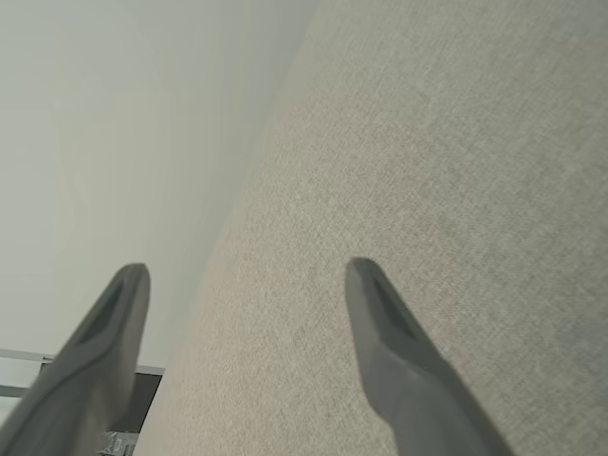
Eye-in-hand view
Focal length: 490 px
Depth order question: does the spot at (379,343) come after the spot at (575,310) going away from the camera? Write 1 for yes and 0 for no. 0
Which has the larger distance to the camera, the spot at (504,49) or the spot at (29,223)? Of the spot at (504,49) and the spot at (29,223), the more remote from the camera is the spot at (29,223).
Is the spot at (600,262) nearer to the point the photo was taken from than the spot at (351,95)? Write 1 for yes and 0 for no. 1
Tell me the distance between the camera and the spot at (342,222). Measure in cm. The range from the camera to the spot at (342,222) is 24.2 centimeters.
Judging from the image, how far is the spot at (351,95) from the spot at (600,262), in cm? Measured in 3D, the distance from the spot at (351,95) to the spot at (600,262) is 16.2 centimeters.
